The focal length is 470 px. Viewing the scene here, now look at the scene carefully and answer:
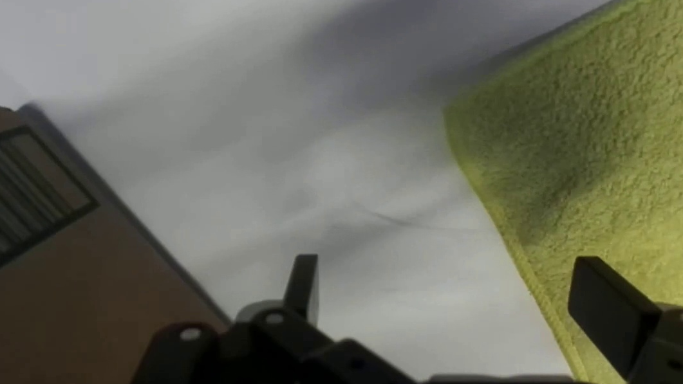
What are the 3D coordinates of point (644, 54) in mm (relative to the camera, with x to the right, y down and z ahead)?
(102, -46, 157)

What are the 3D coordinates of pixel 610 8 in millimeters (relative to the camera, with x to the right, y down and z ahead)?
(88, -60, 153)

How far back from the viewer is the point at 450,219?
185 millimetres

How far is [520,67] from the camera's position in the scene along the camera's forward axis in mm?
163

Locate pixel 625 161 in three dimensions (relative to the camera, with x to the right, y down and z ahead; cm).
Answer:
(10.4, -1.1, 17.0)

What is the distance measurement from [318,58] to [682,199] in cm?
14.4

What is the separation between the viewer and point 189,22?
16.9cm

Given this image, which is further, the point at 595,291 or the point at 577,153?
the point at 577,153

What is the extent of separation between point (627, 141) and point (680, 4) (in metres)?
0.05

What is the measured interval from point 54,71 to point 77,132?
0.92 inches

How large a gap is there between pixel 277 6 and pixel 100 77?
2.83 inches

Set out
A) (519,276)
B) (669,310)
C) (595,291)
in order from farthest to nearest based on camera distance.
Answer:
1. (519,276)
2. (595,291)
3. (669,310)

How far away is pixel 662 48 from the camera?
156 millimetres

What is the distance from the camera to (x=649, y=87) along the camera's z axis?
0.16 m

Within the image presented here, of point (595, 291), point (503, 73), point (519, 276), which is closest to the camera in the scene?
point (595, 291)

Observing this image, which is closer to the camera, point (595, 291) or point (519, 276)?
point (595, 291)

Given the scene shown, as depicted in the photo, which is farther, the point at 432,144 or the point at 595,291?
the point at 432,144

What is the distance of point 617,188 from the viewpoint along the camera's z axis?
0.17 meters

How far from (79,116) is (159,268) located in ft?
0.22

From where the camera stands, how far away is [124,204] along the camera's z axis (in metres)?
0.20

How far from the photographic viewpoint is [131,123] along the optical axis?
184mm

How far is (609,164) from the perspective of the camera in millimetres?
171

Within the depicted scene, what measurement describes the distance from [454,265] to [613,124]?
0.08m
